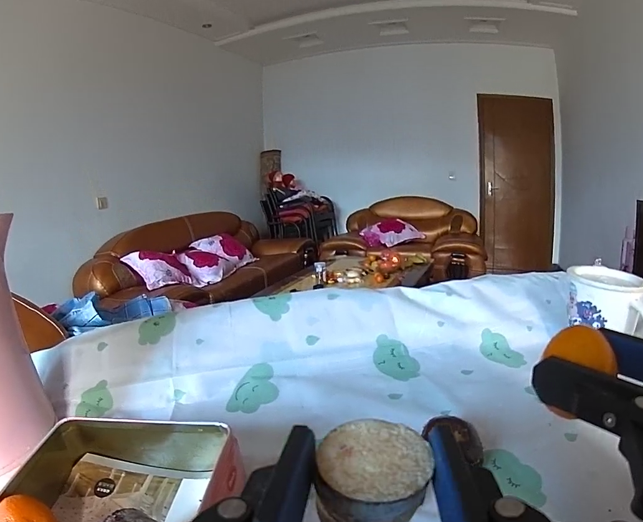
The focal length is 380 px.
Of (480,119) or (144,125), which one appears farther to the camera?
(480,119)

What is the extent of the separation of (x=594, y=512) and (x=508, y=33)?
178.41 inches

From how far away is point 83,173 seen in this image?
2.399 meters

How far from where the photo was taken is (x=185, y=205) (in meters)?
3.463

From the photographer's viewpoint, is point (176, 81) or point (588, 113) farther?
point (176, 81)

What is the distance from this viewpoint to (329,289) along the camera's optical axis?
435mm

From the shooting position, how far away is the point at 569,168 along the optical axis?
3.361 metres

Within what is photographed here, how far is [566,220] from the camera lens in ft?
11.633

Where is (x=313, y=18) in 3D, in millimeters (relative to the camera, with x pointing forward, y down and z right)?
(3369, -2538, -174)

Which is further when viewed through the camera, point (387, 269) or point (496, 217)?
point (496, 217)

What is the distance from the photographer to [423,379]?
339 millimetres

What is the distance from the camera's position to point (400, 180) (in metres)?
4.247

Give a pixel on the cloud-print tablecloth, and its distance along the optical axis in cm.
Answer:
(320, 362), 37.2 cm

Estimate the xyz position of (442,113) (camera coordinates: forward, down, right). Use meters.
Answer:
(3.981, -1.736, 1.293)

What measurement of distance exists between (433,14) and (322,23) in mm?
1113

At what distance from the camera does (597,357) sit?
4.61 inches

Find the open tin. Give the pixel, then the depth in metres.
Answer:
(70,431), 0.223 metres

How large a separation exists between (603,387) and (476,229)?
3.954 metres

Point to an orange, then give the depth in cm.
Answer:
(582, 353), 12.0 cm

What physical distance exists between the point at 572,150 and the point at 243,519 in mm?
4269
